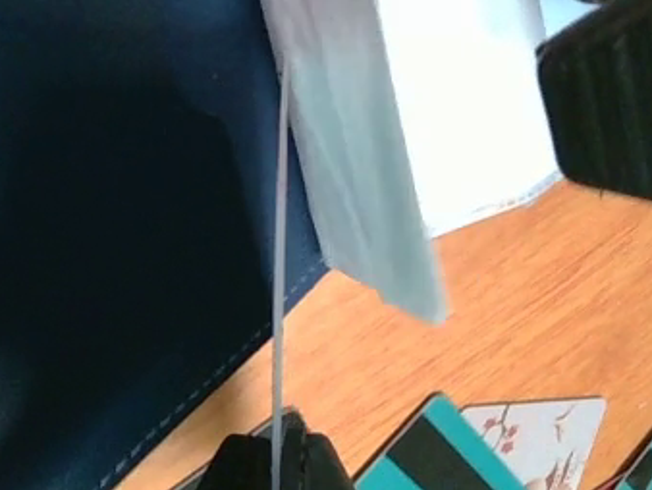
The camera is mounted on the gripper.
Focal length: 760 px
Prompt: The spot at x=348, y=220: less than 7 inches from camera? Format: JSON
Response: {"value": true}

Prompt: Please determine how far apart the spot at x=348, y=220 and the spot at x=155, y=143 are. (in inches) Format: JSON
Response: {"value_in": 1.3}

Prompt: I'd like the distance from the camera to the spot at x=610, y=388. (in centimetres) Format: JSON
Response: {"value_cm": 20.9}

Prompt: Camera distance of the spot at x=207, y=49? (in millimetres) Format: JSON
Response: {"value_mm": 110}

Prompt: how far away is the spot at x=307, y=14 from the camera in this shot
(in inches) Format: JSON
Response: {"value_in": 4.1}

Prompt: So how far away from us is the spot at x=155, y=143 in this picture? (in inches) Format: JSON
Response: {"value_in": 4.4}

